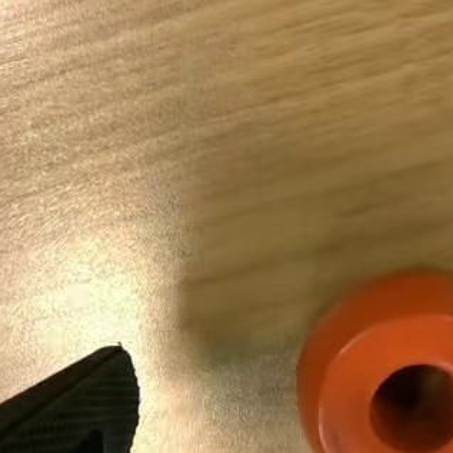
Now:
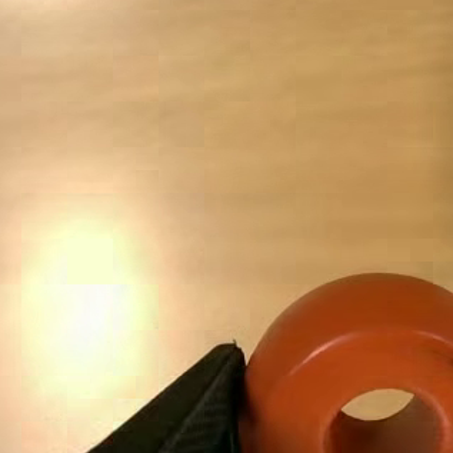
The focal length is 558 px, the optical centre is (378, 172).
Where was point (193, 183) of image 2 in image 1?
out of view
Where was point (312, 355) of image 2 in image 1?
moved
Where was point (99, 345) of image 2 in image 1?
out of view
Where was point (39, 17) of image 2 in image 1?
out of view
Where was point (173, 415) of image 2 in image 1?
on the gripper
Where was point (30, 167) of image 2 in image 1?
out of view
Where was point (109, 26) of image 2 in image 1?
out of view
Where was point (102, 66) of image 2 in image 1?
out of view
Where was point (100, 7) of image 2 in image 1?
out of view
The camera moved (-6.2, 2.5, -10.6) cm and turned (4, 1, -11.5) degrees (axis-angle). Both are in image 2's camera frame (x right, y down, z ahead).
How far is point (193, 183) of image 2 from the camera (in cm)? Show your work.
Same point in image 1: out of view, so can't triangulate
Depth by eye ≈ 20.8 cm
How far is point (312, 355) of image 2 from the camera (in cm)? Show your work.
Same point in image 1: it moved, so can't triangulate
Depth by eye ≈ 8.2 cm
